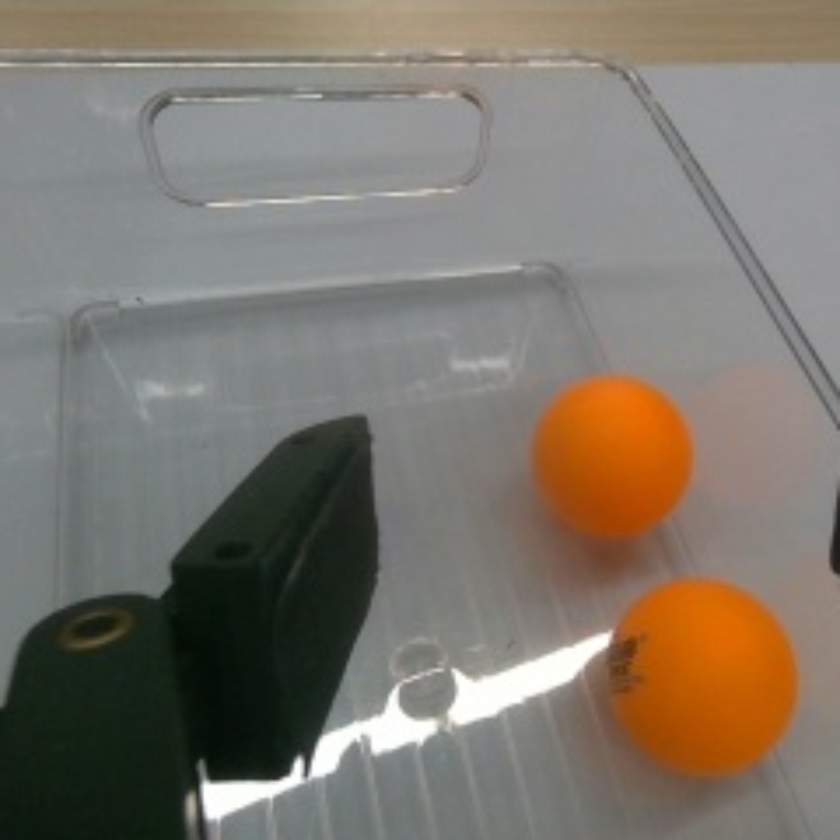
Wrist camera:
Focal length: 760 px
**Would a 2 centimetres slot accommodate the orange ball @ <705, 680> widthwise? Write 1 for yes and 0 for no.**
0

